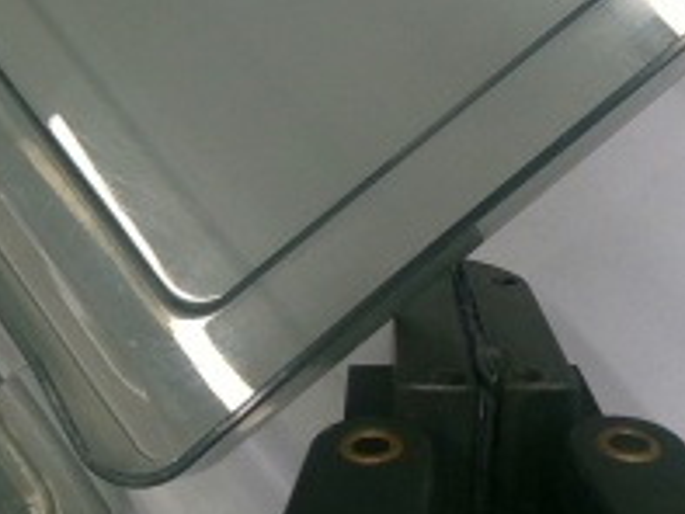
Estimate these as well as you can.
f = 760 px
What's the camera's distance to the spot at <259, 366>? Around 9.1 cm
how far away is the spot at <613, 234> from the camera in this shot Around 11.8 cm
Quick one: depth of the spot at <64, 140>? Around 10.0 cm
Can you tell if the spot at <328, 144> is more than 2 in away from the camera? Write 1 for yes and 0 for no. 1
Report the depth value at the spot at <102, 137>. Around 10.0 cm
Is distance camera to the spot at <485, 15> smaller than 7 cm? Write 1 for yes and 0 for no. 0
